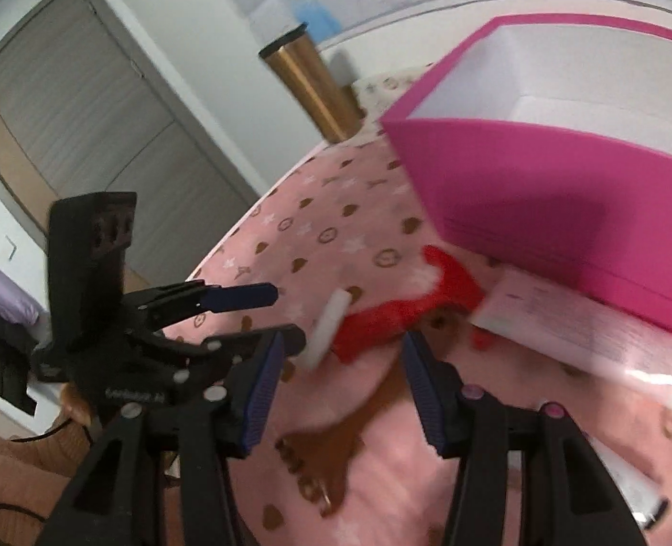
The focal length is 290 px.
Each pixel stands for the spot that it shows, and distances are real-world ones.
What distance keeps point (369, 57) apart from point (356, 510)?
22.35 inches

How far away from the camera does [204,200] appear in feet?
4.135

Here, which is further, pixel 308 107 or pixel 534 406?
pixel 308 107

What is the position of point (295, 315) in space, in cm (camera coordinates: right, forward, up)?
(-3.5, 25.0, -3.7)

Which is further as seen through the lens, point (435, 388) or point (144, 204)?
point (144, 204)

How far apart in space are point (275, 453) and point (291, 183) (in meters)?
0.350

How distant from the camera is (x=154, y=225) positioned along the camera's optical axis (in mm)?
1135

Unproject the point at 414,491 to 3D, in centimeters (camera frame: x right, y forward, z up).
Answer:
(4.1, 12.1, -11.8)

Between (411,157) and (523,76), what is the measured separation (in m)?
0.242

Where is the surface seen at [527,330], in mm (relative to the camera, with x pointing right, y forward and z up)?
(100, 128, -31)

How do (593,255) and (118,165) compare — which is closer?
(593,255)

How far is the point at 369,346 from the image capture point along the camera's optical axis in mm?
189

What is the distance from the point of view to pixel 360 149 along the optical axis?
1.242ft

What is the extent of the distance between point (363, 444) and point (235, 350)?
0.093 meters

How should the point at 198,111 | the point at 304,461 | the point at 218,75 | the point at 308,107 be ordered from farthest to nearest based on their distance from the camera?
1. the point at 198,111
2. the point at 218,75
3. the point at 308,107
4. the point at 304,461

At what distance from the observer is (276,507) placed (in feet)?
0.482

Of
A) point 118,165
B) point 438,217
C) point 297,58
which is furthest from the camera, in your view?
point 118,165

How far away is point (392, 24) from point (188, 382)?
477mm

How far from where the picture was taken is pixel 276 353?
106 millimetres

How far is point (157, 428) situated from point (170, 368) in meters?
0.058

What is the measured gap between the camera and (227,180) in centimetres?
130.8

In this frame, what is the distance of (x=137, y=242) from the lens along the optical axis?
3.635ft

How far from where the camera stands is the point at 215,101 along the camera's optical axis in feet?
3.145
